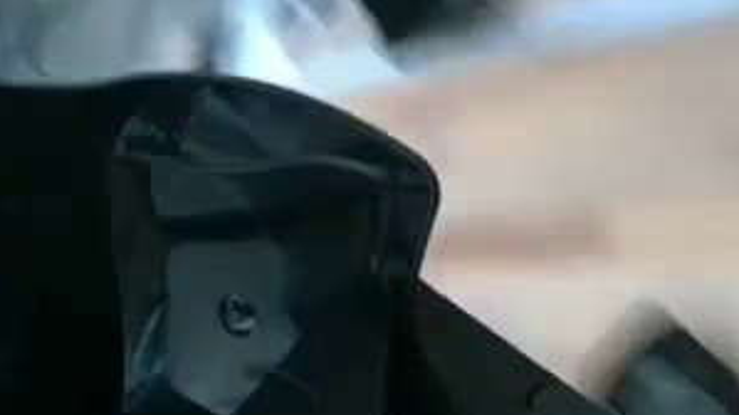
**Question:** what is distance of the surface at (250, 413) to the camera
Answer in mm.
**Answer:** 69

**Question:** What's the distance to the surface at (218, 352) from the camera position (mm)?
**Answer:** 128

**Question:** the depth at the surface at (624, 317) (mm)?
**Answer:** 421

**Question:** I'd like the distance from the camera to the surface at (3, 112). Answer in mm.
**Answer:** 128

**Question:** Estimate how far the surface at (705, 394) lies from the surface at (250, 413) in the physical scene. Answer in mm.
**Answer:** 337

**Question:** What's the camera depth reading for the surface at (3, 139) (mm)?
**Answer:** 129

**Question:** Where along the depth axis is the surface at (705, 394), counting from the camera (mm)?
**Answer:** 363

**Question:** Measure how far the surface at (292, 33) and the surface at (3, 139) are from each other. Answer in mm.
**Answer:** 610

